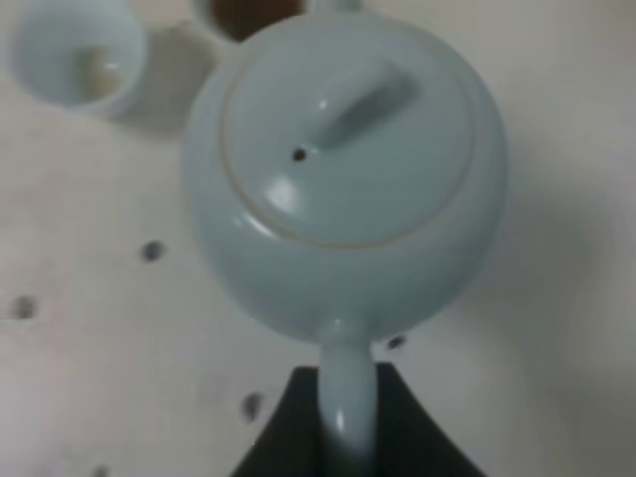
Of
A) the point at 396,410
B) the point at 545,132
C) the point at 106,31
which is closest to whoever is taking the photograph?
the point at 396,410

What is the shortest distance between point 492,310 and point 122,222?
0.554ft

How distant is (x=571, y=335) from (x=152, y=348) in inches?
7.20

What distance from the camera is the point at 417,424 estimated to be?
90 millimetres

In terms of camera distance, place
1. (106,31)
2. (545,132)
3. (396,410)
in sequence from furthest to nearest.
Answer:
(545,132)
(106,31)
(396,410)

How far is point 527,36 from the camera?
0.291 m

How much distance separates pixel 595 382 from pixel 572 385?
1.0 cm

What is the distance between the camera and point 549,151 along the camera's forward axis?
11.08 inches

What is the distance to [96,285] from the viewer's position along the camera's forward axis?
26.8 centimetres

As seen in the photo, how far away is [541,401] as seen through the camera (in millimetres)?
262

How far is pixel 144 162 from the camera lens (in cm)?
27.7

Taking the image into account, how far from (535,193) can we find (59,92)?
0.210 meters

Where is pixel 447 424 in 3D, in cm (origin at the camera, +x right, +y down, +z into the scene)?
(5.4, 7.9, 26.0)

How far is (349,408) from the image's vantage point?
0.311 feet

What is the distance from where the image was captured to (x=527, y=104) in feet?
0.936

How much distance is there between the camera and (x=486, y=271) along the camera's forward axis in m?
0.271

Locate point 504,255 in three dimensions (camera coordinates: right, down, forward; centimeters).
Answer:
(8.2, 0.7, 27.3)

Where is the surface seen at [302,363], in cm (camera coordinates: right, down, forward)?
(-0.8, 5.3, 26.2)

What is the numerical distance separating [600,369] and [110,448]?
0.696 feet

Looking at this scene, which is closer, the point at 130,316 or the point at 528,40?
the point at 130,316

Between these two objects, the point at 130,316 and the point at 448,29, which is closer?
the point at 130,316

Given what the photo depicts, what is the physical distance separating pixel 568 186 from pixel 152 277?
192mm

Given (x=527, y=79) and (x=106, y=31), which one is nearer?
(x=106, y=31)
